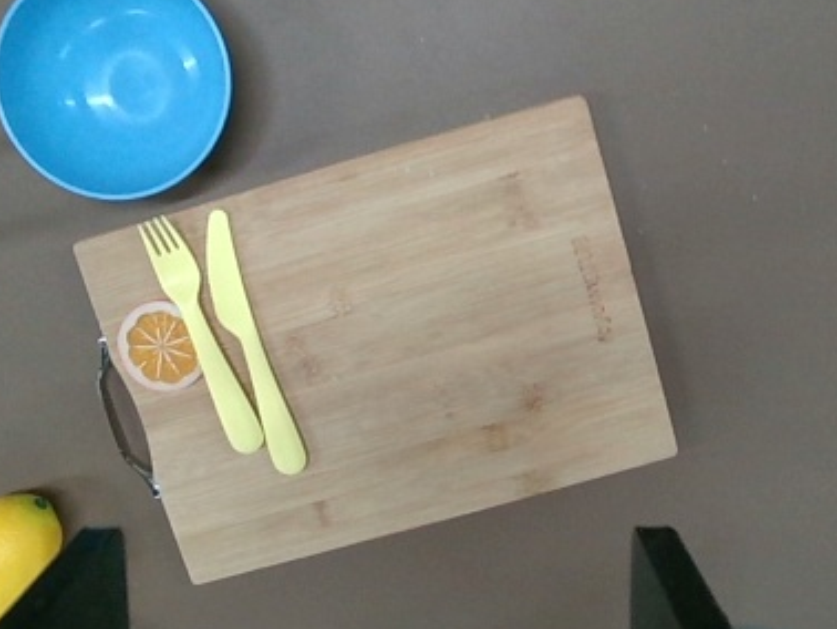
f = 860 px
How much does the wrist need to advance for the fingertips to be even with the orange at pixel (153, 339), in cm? 36.6 centimetres
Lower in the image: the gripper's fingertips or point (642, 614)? point (642, 614)
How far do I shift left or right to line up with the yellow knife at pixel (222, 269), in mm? 121 millimetres left
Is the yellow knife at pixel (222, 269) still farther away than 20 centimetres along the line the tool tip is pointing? yes
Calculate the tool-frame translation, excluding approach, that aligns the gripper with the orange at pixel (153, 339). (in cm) 16.5 centimetres left, 4.3 centimetres down
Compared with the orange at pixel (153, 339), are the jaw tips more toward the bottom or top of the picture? bottom
